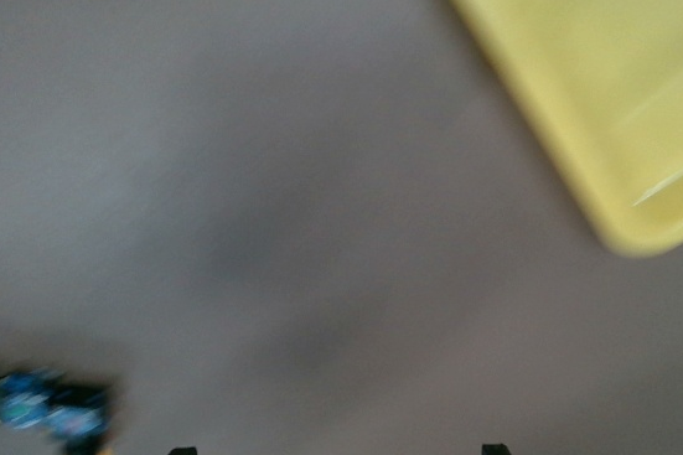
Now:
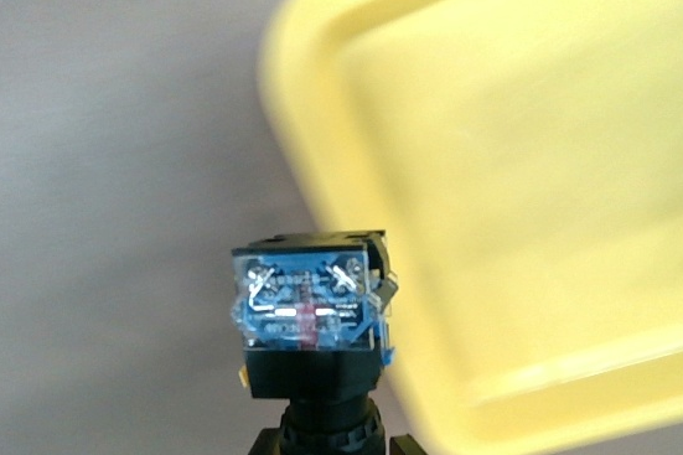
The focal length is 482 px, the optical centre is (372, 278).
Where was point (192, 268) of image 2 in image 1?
[360, 150]
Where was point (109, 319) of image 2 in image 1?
[299, 223]
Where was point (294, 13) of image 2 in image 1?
out of view
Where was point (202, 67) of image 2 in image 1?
out of view
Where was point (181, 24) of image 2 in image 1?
out of view
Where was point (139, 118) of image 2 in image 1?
[295, 19]
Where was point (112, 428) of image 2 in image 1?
[316, 332]
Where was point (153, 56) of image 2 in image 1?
out of view
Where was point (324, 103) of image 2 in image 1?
out of view
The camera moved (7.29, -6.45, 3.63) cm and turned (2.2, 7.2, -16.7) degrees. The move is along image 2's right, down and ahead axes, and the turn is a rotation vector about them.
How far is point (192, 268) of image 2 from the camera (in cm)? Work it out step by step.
Same point in image 1: (360, 150)
Lens distortion: small
Corrected for the turn = (360, 150) rotated by (-2.2, -7.2, 16.7) degrees = (335, 162)
Parallax in x = 335 - 192 = 143 px
Pixels from centre = 335 - 372 = -37 px
Depth = (focal length * move right - pixels from centre * move ahead) / parallax = (482 * 7.29 - (-37) * 3.63) / 143 = (3513.78 - (-134.31)) / 143 = 3648.09 / 143 = 25.5 cm
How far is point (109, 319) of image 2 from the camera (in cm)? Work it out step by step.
Same point in image 1: (299, 223)
Lens distortion: small
Corrected for the turn = (299, 223) rotated by (-2.2, -7.2, 16.7) degrees = (254, 212)
Parallax in x = 254 - 109 = 145 px
Pixels from centre = 254 - 372 = -118 px
Depth = (focal length * move right - pixels from centre * move ahead) / parallax = (482 * 7.29 - (-118) * 3.63) / 145 = (3513.78 - (-428.34)) / 145 = 3942.12 / 145 = 27.2 cm
